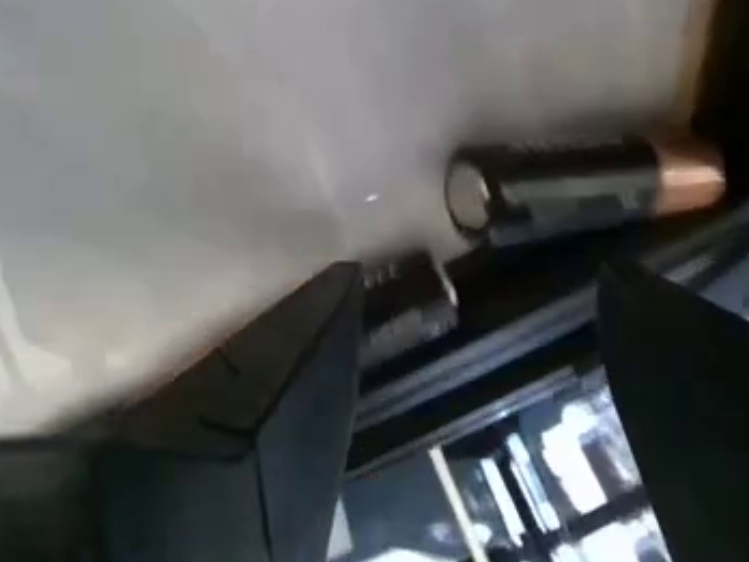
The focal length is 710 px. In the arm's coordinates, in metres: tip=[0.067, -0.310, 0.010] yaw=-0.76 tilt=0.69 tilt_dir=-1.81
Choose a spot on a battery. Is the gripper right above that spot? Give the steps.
Battery: pixel (528, 192)
Going straight down, the gripper lands at: (429, 203)
Error right in the image: about 0.010 m
Error up in the image: about 0.015 m
Image right, in the arm's axes = (cos(yaw), sin(yaw)) = (cos(-0.76), sin(-0.76)) = (0.725, -0.689)
Image up, in the arm's axes = (-sin(yaw), cos(yaw)) = (0.689, 0.725)
Move = error right * image right + error up * image up = 0.010 * (0.725, -0.689) + 0.015 * (0.689, 0.725) = (0.018, 0.004) m
New position = tip + move = (0.067, -0.310) + (0.018, 0.004) = (0.085, -0.306) m
Length of the move = sqrt(0.018^2 + 0.004^2) = 0.018 m
Lined up (within 0.02 m)? 0.018 < 0.02, so yes
